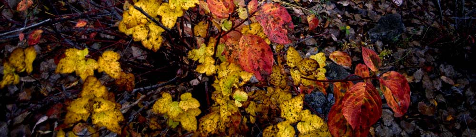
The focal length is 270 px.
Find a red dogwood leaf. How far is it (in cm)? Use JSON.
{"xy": [361, 106], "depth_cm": 42.2}
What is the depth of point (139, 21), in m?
0.44
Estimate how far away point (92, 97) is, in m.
0.46
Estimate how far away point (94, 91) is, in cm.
45.6
